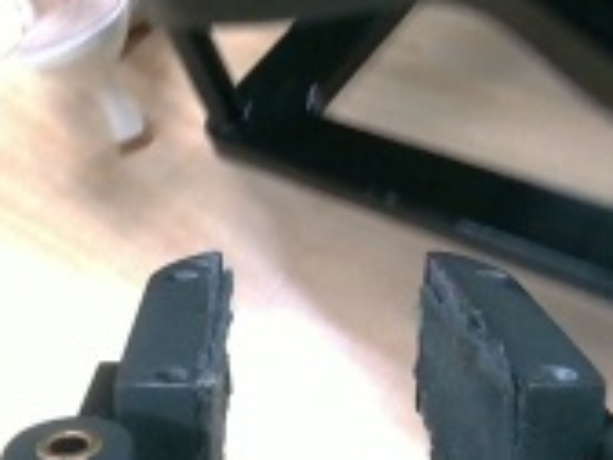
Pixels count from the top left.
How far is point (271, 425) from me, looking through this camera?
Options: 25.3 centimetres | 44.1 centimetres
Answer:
25.3 centimetres
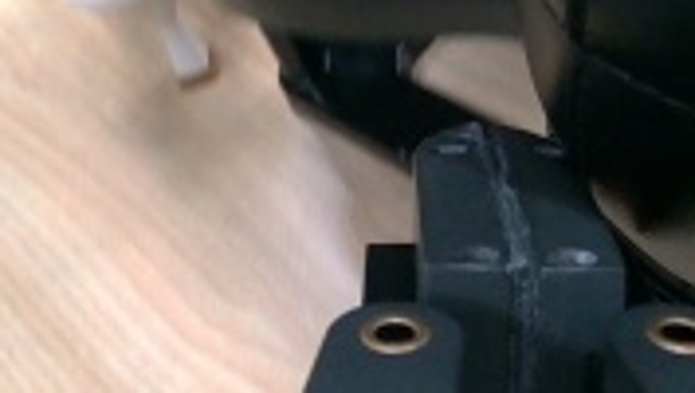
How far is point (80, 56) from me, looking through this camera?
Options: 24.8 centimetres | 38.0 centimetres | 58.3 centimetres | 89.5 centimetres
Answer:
38.0 centimetres
